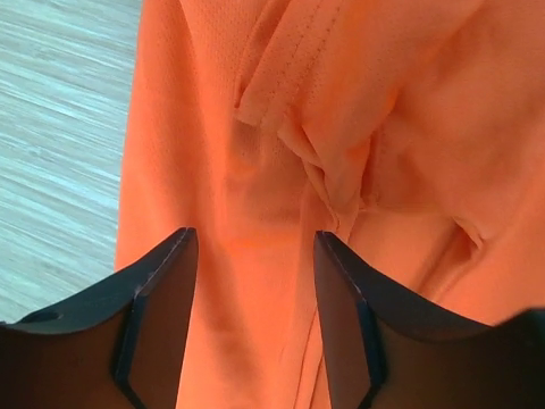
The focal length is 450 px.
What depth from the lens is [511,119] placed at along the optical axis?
0.141 m

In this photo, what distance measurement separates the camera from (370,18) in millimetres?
128

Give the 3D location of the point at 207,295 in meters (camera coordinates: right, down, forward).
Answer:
(-0.028, 0.038, 0.189)

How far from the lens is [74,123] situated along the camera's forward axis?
0.189 meters

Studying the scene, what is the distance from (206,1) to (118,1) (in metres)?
0.049

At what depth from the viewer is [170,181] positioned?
0.559 ft

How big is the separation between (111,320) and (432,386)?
1.81 inches

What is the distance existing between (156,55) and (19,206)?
117 millimetres

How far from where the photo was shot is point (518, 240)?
0.152 m

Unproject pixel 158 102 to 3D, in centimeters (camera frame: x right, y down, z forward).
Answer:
(-4.2, -3.7, 15.9)

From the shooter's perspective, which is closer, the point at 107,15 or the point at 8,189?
the point at 107,15

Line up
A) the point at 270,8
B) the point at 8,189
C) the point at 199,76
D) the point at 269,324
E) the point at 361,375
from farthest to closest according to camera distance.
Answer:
1. the point at 8,189
2. the point at 269,324
3. the point at 199,76
4. the point at 270,8
5. the point at 361,375

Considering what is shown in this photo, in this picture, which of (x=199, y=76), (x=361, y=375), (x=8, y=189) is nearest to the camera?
(x=361, y=375)

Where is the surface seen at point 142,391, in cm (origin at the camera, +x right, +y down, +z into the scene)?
(-2.4, 3.4, 8.2)

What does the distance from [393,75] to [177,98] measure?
0.247 ft

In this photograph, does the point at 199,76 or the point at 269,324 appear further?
the point at 269,324

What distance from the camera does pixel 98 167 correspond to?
0.638 ft

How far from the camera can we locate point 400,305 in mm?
82

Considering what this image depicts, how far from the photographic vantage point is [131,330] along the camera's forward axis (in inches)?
2.97

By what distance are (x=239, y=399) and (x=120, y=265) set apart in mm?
81

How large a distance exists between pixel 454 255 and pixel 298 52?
0.288 feet

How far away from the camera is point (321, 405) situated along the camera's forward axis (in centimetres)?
19.7

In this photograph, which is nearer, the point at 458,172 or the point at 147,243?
the point at 458,172
